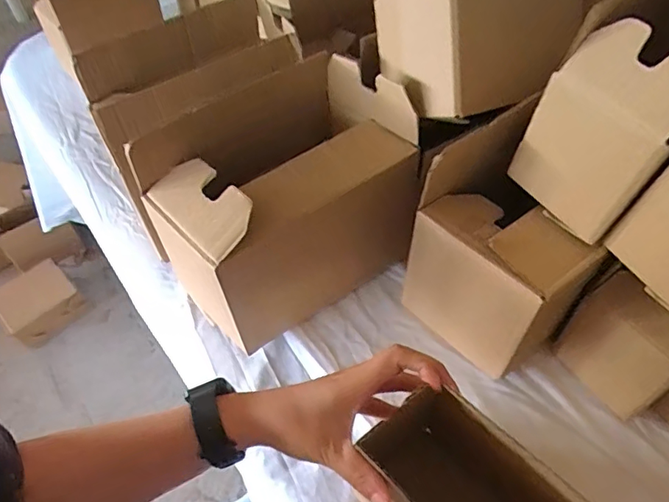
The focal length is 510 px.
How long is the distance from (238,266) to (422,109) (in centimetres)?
22.8

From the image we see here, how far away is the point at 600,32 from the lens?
0.365 metres

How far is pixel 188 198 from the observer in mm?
463

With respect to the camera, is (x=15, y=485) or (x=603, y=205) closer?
(x=15, y=485)

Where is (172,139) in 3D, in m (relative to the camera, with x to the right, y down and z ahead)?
(-0.146, -0.101, 0.454)

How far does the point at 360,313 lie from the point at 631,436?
0.281m

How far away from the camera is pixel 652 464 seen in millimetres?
490

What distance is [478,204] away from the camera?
47.5 centimetres

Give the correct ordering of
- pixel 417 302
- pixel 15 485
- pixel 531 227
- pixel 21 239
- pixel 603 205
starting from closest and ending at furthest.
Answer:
pixel 15 485 < pixel 603 205 < pixel 531 227 < pixel 417 302 < pixel 21 239

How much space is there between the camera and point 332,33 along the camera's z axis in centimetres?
62.7

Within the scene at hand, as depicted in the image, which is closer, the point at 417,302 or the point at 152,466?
the point at 152,466

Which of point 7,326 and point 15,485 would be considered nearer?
point 15,485

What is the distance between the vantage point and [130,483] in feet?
1.178

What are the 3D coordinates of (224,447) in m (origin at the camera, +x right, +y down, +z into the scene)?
(-0.080, 0.142, 0.366)

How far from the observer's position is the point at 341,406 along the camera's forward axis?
14.34 inches

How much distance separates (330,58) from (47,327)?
1.048m

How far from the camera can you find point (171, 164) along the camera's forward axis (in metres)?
0.472

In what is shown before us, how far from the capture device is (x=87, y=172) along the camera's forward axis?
0.730 meters

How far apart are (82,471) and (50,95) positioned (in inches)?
26.69

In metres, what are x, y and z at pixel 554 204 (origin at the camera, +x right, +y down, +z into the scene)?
(0.183, -0.039, 0.444)

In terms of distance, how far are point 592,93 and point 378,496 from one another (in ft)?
1.023

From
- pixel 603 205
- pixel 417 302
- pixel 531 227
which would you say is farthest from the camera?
pixel 417 302

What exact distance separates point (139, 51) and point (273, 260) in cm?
30.6
